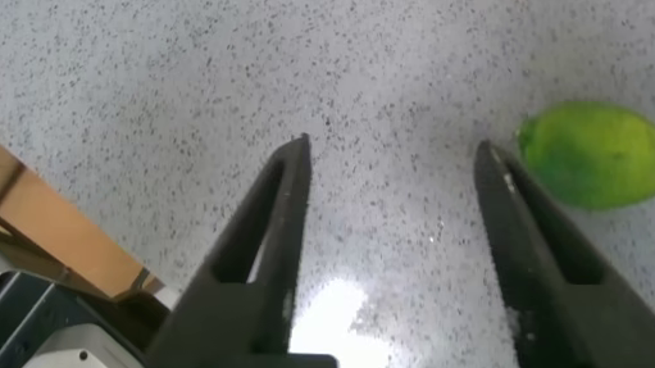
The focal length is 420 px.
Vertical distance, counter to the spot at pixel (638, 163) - 0.056 meters
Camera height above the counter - 0.293 meters
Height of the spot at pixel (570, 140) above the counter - 0.055 meters
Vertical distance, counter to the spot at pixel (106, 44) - 0.000 meters
